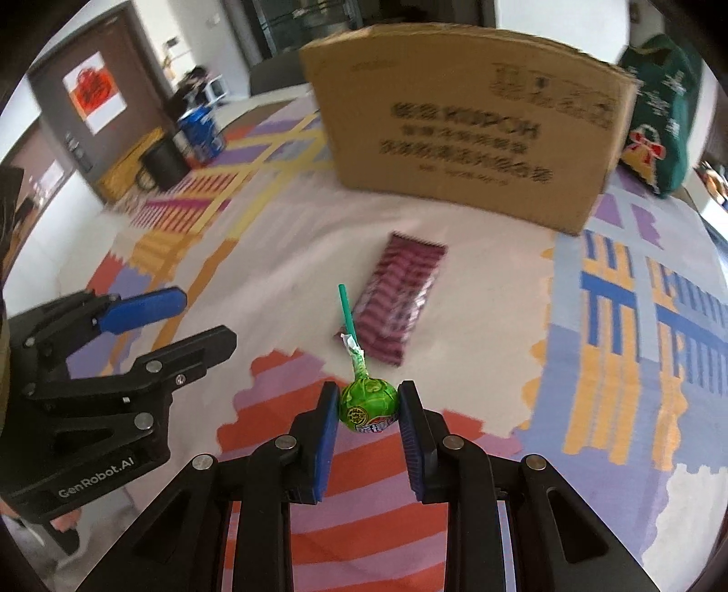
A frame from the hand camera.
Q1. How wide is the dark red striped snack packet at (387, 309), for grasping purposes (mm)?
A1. About 41 mm

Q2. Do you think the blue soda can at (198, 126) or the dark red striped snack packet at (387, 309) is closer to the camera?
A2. The dark red striped snack packet

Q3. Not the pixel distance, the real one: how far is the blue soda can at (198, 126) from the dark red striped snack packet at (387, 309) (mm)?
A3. About 467 mm

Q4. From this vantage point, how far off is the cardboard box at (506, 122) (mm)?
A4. About 134 mm

